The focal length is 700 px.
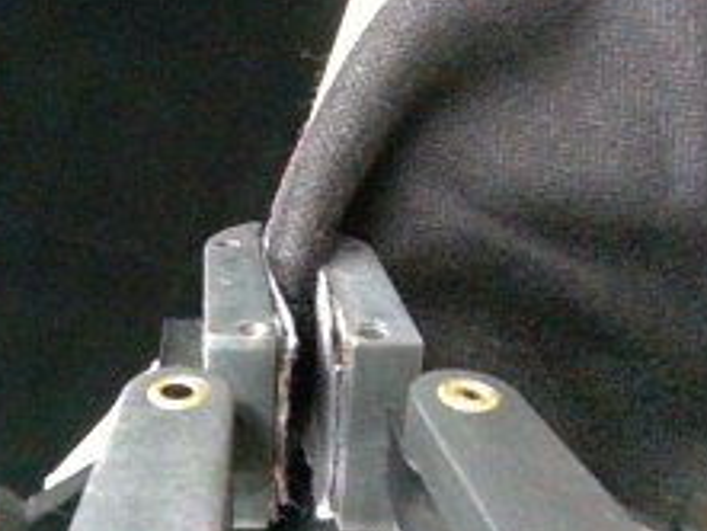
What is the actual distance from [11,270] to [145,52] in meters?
0.454

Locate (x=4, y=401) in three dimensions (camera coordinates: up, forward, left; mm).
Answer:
(-260, 1230, 657)

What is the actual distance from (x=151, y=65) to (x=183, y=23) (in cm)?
9.3

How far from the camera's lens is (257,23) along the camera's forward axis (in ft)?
4.095

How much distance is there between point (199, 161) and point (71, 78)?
0.923 feet

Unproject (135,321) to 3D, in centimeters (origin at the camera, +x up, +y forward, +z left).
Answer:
(-11.1, 131.9, 42.6)

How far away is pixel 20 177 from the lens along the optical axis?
1.110 meters

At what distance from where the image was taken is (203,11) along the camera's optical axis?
3.894 feet

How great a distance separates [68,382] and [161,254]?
12.18 inches

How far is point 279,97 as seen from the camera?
51.96 inches

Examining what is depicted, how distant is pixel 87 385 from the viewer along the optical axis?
4.299 feet

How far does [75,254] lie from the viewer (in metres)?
1.207

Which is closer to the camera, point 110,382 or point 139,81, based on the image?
point 139,81

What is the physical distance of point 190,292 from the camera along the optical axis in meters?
1.360

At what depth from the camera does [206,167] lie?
4.227ft

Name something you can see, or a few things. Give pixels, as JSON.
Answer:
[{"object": "black fabric", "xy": [567, 145]}]
